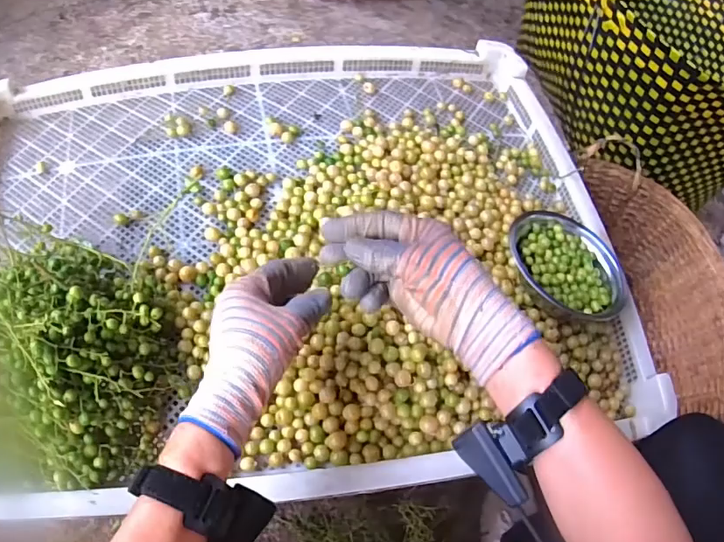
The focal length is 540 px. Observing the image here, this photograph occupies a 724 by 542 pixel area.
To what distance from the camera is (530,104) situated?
76.7 centimetres

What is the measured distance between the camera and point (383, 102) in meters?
0.751

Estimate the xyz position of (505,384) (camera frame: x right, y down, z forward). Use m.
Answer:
(0.101, 0.073, 0.358)

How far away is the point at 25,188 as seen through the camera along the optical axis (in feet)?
1.932

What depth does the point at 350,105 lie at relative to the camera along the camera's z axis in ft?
2.425

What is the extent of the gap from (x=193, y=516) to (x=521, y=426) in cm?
22.2

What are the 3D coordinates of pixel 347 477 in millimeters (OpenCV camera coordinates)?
(-8, 178, 447)

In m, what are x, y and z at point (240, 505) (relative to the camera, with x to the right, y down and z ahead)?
(-0.076, 0.155, 0.326)

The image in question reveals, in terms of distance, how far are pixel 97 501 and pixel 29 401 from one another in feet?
0.350

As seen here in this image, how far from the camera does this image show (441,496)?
0.771m

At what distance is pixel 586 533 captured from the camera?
31.0 centimetres

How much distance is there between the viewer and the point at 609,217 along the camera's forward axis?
38.46 inches

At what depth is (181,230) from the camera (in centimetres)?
59.2

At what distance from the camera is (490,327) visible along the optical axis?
0.361 meters
